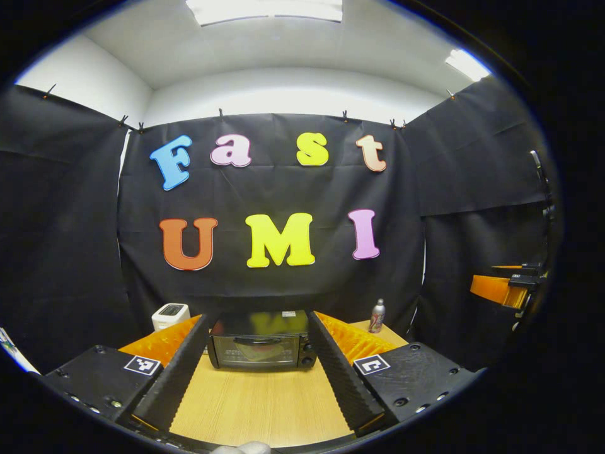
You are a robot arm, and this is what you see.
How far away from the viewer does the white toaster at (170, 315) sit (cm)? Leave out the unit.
57.8
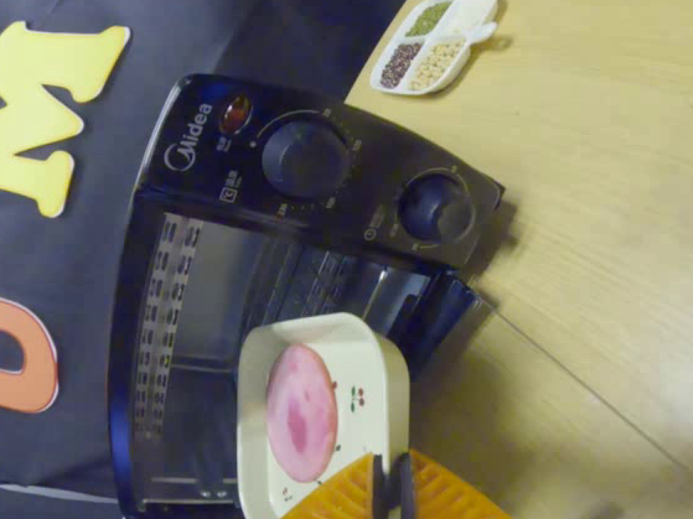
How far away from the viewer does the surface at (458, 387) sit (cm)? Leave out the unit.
23.1
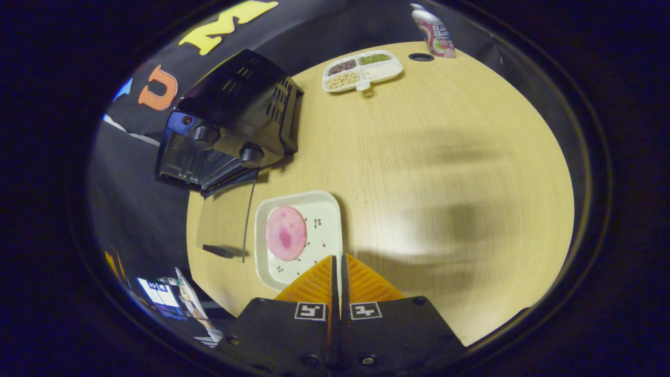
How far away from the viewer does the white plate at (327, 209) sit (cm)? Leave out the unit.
19.8
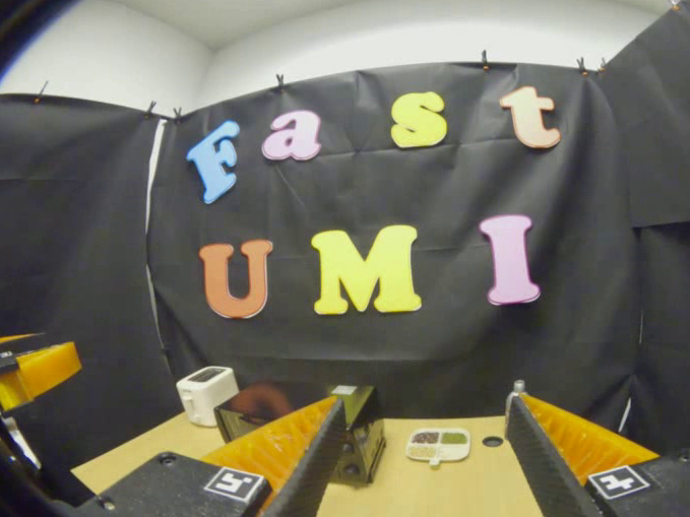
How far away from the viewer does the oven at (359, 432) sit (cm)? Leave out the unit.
56.5
